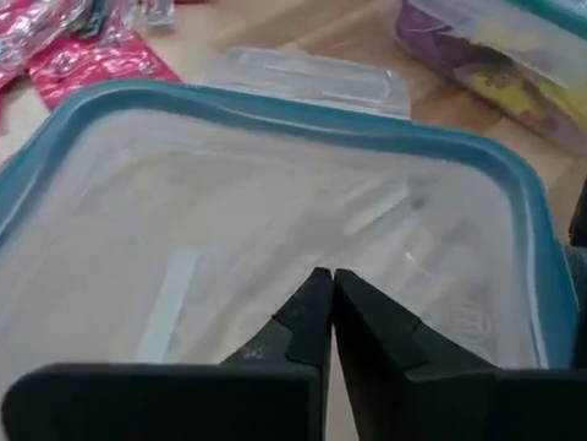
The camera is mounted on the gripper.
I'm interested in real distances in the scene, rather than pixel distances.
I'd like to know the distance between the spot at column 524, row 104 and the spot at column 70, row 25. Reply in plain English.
The actual distance between the spot at column 524, row 104 and the spot at column 70, row 25 is close to 32.1 centimeters.
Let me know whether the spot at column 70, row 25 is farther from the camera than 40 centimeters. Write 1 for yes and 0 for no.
0
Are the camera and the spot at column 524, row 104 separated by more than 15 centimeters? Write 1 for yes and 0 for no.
1
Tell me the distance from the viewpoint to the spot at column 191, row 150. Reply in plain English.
In this image, the depth of the spot at column 191, row 150 is roughly 19.9 centimeters.
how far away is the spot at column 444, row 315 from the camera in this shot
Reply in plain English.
The depth of the spot at column 444, row 315 is 16.0 centimeters.
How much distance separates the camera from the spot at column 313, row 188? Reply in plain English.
From where the picture was taken, the spot at column 313, row 188 is about 19.3 centimeters away.
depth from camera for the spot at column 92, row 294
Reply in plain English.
From where the picture was taken, the spot at column 92, row 294 is about 15.7 centimeters away.
